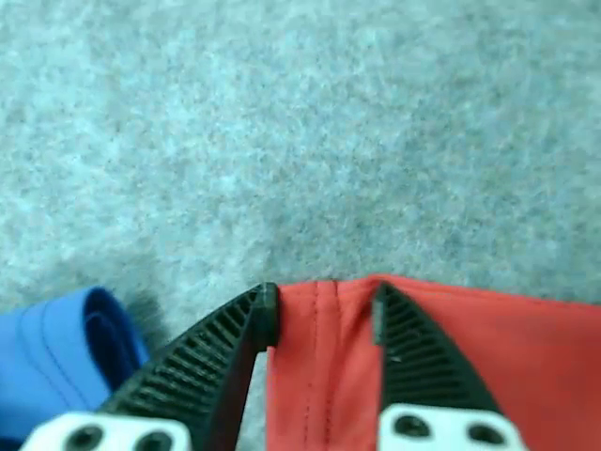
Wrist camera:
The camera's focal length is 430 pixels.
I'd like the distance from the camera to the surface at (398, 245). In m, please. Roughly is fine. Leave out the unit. 0.12
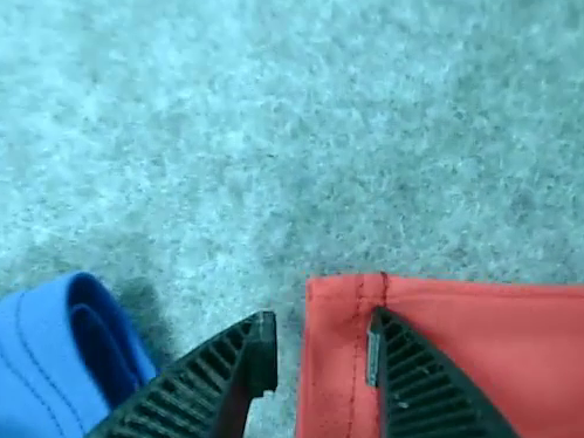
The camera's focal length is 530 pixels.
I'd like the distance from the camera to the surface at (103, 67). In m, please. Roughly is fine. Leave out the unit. 0.13
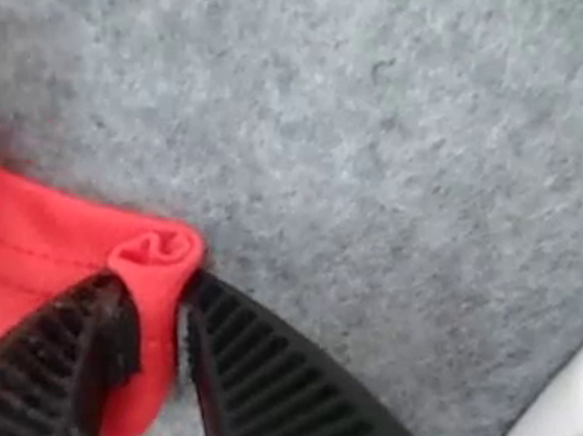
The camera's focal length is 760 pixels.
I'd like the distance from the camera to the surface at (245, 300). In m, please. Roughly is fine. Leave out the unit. 0.11
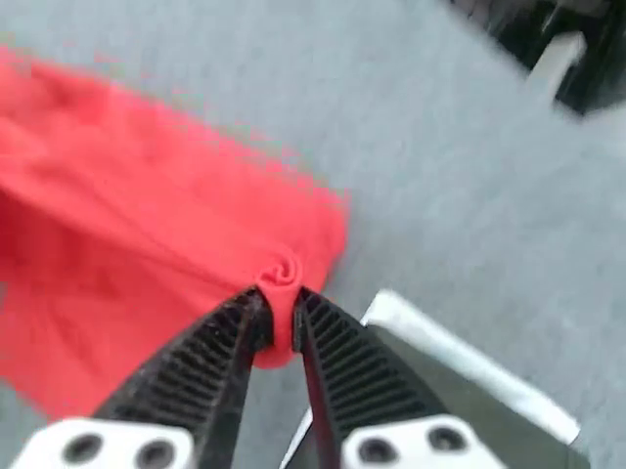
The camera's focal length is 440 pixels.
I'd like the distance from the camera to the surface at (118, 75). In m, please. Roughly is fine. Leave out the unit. 0.29
